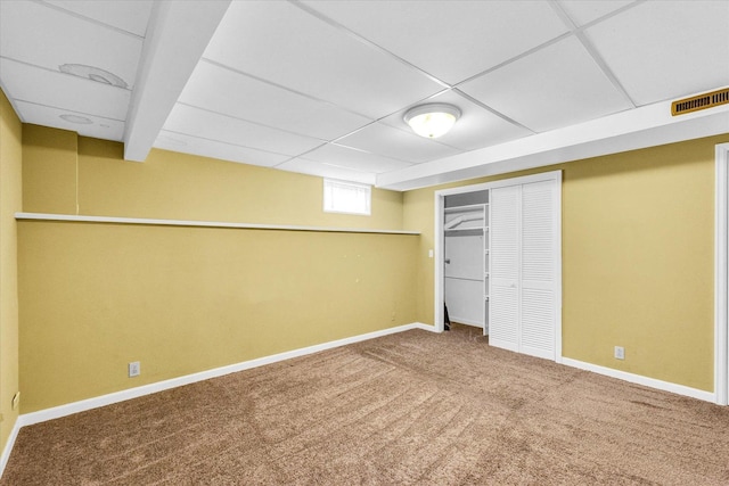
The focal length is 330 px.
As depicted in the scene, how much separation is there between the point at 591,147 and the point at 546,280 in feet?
5.39

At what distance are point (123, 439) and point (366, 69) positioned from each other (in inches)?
119

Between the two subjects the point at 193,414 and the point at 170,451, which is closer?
the point at 170,451

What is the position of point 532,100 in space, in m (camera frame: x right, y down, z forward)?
(1.27, -1.08, 2.48)

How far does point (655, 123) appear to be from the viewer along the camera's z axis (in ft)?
8.29

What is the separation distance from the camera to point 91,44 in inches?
68.0

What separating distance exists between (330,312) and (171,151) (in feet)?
8.79

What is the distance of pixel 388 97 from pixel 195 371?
3.15 metres

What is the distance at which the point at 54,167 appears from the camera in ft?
9.25

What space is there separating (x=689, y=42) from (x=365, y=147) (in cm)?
252

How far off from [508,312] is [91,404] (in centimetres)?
452

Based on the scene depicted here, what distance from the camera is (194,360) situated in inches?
130

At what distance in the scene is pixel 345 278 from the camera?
4.64m

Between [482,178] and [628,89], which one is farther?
[482,178]

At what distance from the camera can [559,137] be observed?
3.05 m

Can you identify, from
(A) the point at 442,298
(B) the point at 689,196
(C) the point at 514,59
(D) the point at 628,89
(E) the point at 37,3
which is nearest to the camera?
(E) the point at 37,3

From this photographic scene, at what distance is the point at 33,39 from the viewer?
1.67m

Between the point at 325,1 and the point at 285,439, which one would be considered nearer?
the point at 325,1

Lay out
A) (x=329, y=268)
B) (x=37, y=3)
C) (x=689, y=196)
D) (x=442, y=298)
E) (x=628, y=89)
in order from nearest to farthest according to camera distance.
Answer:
(x=37, y=3) < (x=628, y=89) < (x=689, y=196) < (x=329, y=268) < (x=442, y=298)

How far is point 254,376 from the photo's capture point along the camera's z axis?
345 centimetres

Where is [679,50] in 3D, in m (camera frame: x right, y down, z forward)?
(1.77, -1.08, 1.84)

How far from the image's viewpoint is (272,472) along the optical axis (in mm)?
2002

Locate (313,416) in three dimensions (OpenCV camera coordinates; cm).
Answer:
(-41, 140, 266)
